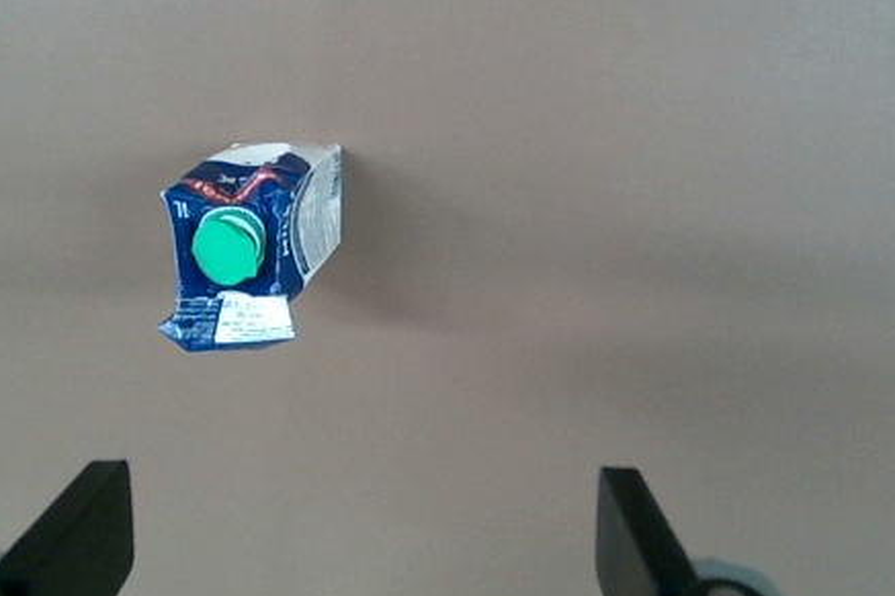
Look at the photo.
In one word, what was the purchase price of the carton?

Unknown

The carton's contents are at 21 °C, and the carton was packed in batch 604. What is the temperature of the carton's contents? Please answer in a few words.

It is 21 °C.

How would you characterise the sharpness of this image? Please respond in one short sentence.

The image is somewhat soft and grainy.

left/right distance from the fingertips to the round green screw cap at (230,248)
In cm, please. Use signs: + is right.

-7

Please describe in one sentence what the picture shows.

A blue and white carton with a green cap stands on a plain greyish-brown surface, with two dark gripper fingers visible at the lower edge.

